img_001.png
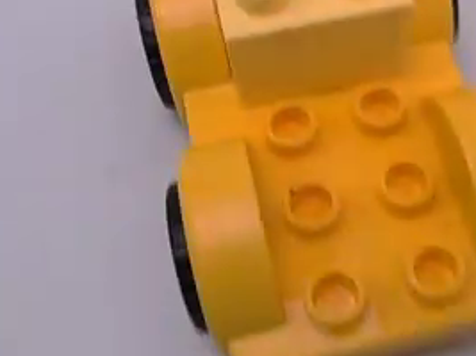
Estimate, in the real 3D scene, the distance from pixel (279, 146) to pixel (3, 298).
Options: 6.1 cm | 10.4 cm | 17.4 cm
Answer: 6.1 cm
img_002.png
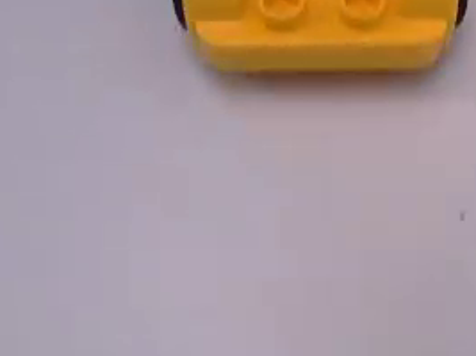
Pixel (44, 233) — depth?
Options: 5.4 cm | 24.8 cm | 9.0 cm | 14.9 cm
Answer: 14.9 cm
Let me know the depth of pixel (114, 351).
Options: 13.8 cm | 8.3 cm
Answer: 13.8 cm
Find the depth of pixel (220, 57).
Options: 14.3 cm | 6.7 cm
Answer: 14.3 cm
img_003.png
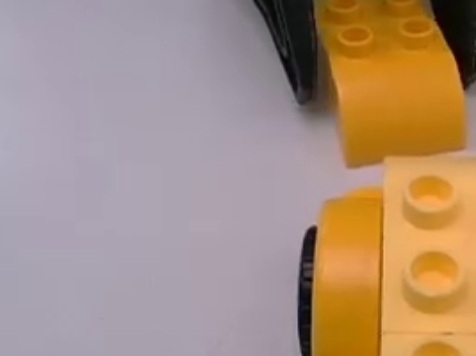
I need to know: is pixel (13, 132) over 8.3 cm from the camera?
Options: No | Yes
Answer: Yes
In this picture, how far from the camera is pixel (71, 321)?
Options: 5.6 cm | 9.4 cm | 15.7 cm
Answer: 15.7 cm
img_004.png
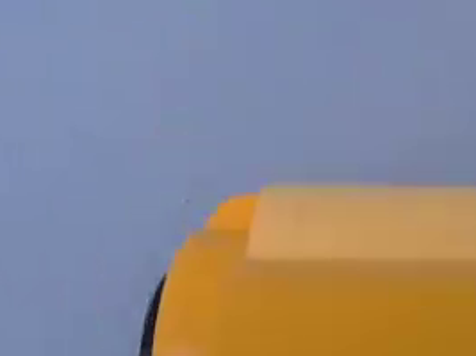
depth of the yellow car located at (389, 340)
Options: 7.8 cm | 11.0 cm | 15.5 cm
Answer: 7.8 cm
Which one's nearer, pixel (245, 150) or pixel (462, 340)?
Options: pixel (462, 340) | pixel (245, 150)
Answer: pixel (462, 340)
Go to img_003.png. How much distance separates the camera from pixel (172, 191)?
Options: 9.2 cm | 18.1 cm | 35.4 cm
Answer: 18.1 cm
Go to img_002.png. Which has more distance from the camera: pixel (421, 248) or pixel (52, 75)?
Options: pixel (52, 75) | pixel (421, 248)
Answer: pixel (52, 75)
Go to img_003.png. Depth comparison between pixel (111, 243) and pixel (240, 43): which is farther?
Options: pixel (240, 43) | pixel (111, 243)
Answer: pixel (240, 43)
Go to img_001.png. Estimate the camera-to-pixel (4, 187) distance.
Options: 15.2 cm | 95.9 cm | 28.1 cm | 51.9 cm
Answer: 15.2 cm
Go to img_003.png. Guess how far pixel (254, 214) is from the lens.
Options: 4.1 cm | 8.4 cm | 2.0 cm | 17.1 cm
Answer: 17.1 cm
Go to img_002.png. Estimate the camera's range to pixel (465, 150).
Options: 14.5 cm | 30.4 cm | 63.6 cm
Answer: 14.5 cm
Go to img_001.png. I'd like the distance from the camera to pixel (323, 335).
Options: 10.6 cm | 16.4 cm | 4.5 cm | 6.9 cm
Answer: 10.6 cm
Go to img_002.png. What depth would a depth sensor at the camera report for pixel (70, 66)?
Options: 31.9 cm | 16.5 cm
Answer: 16.5 cm
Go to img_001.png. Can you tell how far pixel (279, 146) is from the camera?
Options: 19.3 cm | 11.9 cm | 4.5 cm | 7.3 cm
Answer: 11.9 cm
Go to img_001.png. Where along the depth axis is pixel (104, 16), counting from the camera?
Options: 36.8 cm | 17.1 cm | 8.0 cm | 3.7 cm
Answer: 17.1 cm
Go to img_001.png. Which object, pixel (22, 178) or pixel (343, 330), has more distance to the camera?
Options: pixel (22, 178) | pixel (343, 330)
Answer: pixel (22, 178)
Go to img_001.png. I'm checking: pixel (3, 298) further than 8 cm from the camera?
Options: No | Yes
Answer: Yes
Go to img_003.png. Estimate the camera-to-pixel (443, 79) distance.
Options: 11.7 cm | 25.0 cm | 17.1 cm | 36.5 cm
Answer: 17.1 cm
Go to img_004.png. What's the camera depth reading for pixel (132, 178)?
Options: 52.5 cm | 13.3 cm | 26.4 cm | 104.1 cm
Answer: 13.3 cm
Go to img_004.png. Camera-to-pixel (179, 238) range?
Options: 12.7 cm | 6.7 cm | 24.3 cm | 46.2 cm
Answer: 12.7 cm
